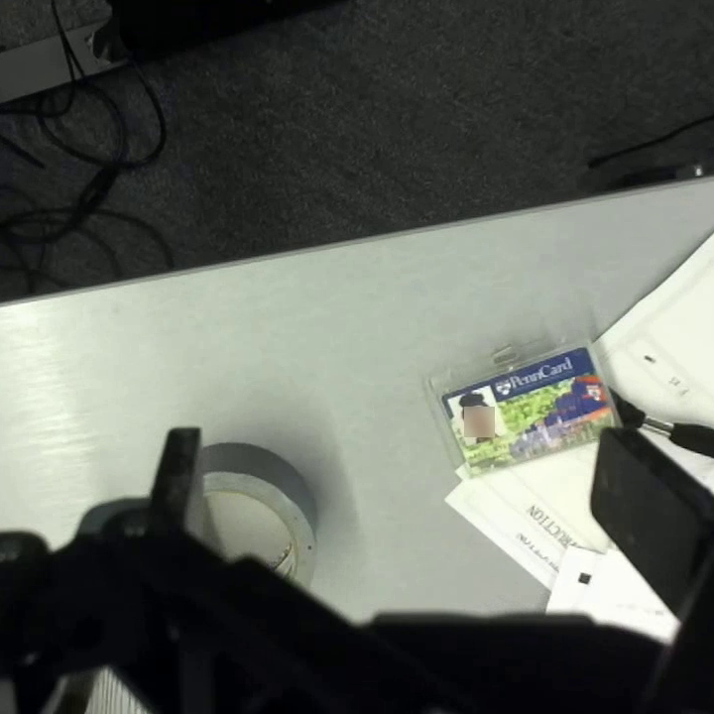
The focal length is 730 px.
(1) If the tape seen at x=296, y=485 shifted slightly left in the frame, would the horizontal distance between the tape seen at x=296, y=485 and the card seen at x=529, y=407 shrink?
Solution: No
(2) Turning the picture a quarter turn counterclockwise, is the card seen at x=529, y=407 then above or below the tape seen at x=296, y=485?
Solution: Above
